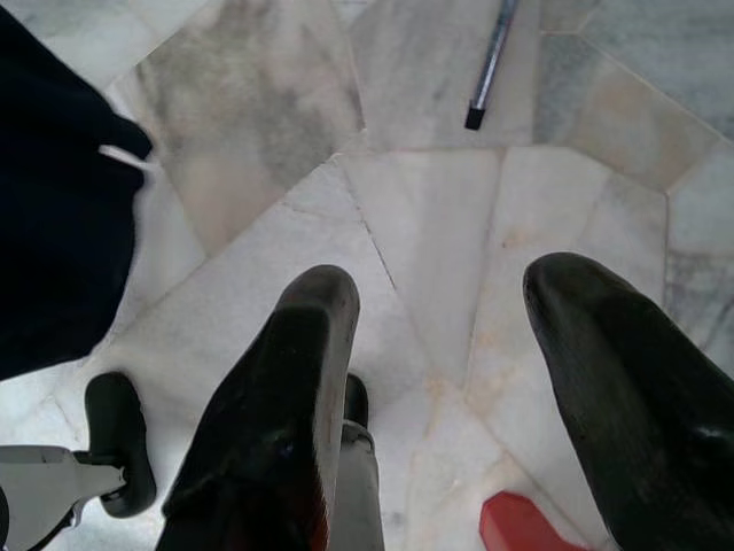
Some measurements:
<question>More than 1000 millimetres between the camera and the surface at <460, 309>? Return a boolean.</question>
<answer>False</answer>
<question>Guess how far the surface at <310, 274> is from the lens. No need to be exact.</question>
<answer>About 93 millimetres.</answer>
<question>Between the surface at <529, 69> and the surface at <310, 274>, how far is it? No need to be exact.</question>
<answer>Just about 640 millimetres.</answer>
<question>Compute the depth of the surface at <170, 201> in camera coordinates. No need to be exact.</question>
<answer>About 632 millimetres from the camera.</answer>
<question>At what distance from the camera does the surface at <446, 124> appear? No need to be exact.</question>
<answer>Close to 625 millimetres.</answer>
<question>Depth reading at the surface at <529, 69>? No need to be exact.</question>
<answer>About 624 millimetres from the camera.</answer>
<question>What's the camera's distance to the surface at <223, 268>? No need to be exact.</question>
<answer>Maybe 627 millimetres.</answer>
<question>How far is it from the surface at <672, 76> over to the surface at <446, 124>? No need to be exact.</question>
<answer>I get 316 millimetres.</answer>
